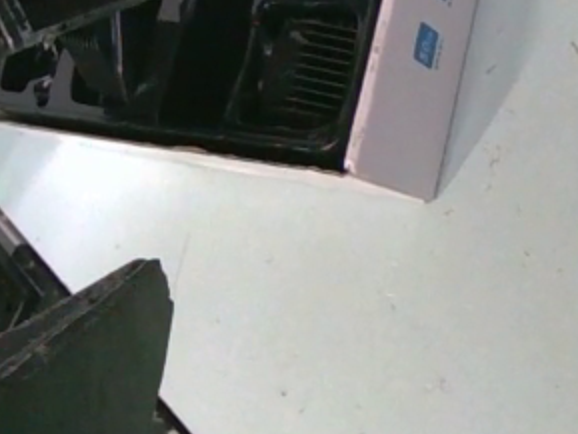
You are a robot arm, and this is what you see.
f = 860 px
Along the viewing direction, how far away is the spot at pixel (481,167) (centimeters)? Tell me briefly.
Relative to the camera, the spot at pixel (481,167) sits at a depth of 34.9 cm.
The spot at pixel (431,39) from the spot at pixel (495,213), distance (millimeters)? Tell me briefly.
Going straight from the spot at pixel (431,39) to the spot at pixel (495,213) covers 76 mm.
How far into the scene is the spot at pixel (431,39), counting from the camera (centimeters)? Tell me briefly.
The range from the camera to the spot at pixel (431,39) is 34.5 cm.
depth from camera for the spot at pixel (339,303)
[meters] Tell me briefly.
From the viewpoint of this photo, the spot at pixel (339,303) is 0.384 m away.
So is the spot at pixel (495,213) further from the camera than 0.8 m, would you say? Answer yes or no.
no
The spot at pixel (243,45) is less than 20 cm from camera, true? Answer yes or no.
no
